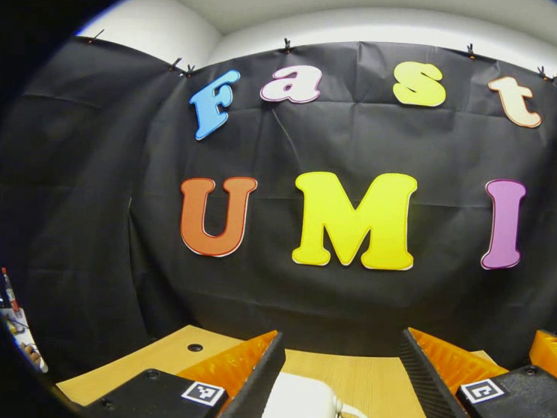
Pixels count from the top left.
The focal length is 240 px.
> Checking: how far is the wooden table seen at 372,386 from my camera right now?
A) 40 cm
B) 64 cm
A
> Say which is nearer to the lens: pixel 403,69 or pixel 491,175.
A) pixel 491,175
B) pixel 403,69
A
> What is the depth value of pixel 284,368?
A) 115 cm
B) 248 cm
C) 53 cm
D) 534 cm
C
